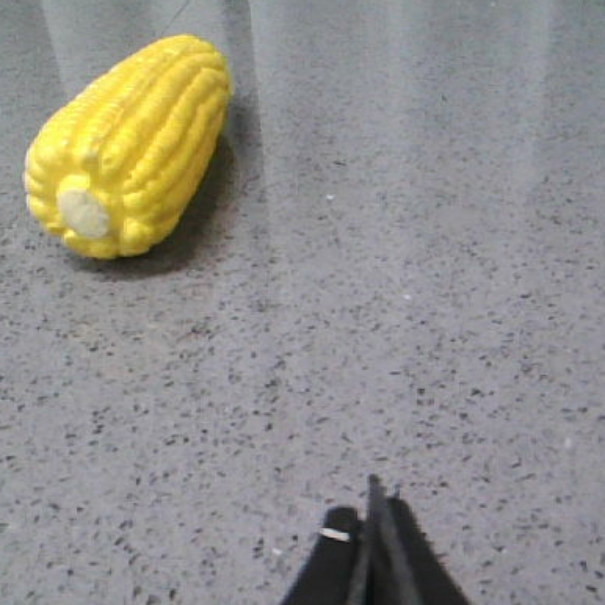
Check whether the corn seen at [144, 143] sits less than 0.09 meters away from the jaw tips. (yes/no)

No

